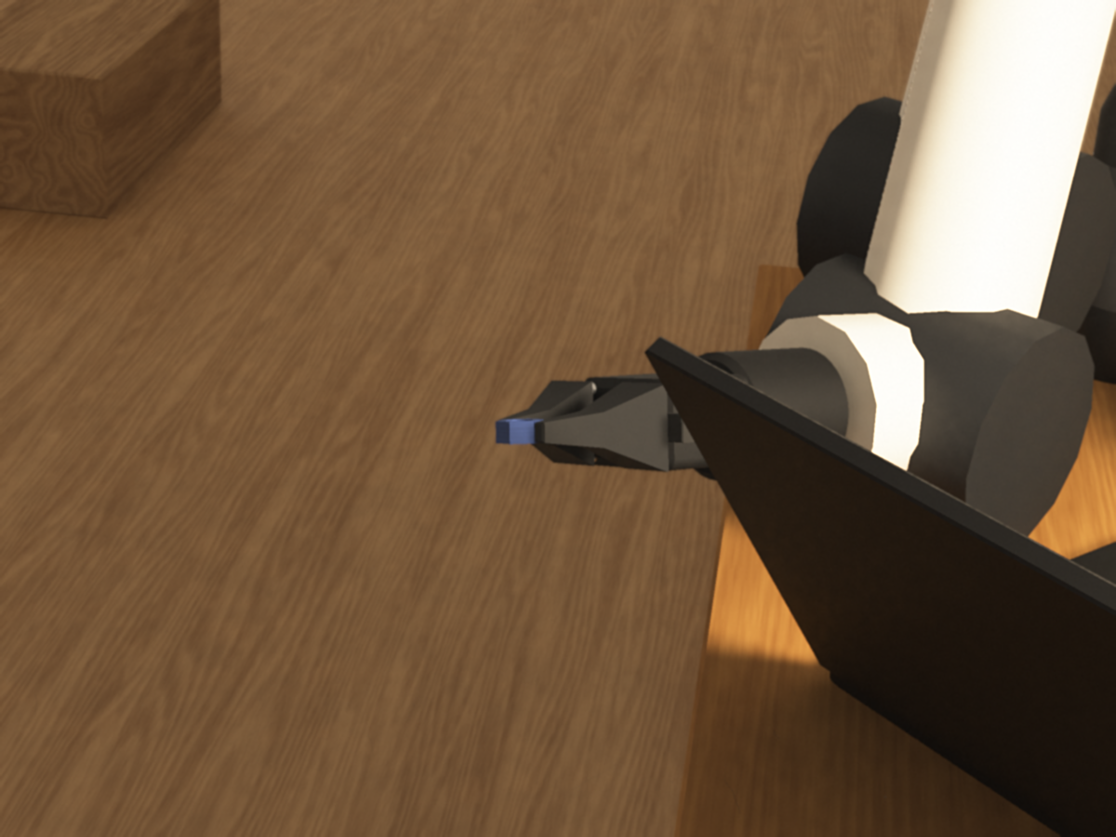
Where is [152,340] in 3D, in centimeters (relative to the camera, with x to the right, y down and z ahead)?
(-58.6, -11.2, 303.0)

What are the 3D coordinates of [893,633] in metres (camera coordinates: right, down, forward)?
(0.115, 0.074, 0.722)

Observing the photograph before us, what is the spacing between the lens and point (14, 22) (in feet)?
11.848

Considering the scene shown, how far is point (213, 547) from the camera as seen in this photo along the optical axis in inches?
98.39

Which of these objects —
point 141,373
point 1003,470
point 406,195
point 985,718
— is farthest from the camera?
point 406,195

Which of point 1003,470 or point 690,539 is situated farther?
point 690,539

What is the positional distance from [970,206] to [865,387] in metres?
0.099

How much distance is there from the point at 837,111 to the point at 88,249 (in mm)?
1613

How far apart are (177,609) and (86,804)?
0.371 metres

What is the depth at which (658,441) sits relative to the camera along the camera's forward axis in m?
0.794

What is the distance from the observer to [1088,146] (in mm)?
4089

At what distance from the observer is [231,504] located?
2597 mm

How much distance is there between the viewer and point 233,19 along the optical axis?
4.597 metres

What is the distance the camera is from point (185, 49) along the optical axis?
378.3cm

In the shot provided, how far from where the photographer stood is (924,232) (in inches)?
35.56

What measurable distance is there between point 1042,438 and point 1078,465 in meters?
0.117

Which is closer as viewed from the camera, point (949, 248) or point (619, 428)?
point (619, 428)

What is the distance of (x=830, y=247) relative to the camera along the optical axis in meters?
0.990

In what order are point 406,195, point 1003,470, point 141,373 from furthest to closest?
point 406,195 → point 141,373 → point 1003,470

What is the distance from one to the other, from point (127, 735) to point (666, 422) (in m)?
1.467

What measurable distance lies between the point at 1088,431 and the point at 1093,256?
0.337 ft

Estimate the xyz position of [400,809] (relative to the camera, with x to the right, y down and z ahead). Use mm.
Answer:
(-154, 383, 2053)

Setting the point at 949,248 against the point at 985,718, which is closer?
the point at 985,718
